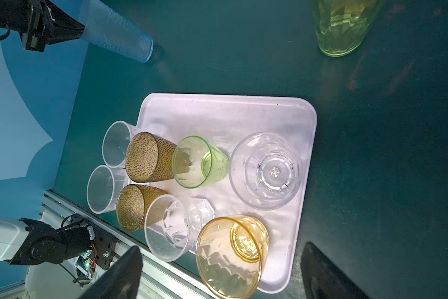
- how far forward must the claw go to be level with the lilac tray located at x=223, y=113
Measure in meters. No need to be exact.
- 0.28m.
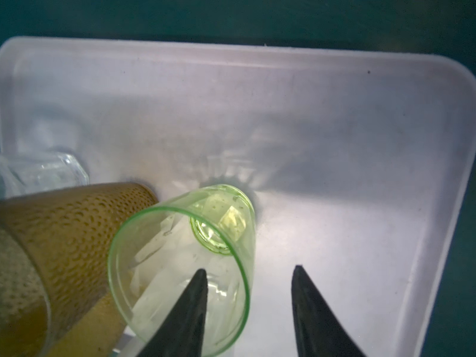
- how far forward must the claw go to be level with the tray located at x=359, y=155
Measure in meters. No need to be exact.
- 0.07m.
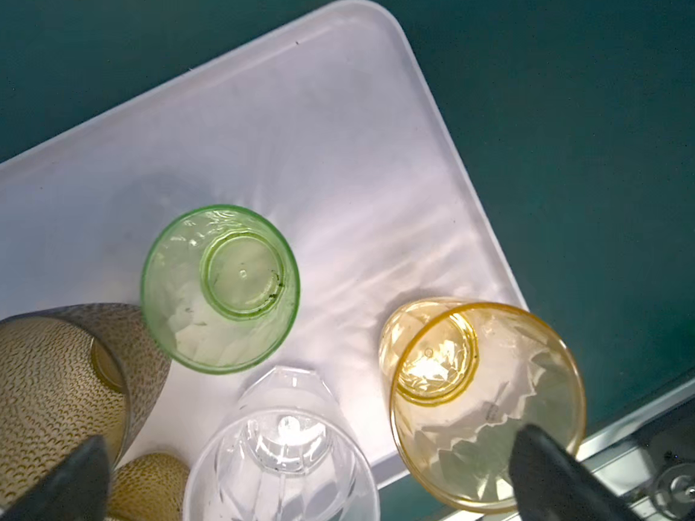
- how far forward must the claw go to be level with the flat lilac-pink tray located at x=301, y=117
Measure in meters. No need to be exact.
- 0.20m.
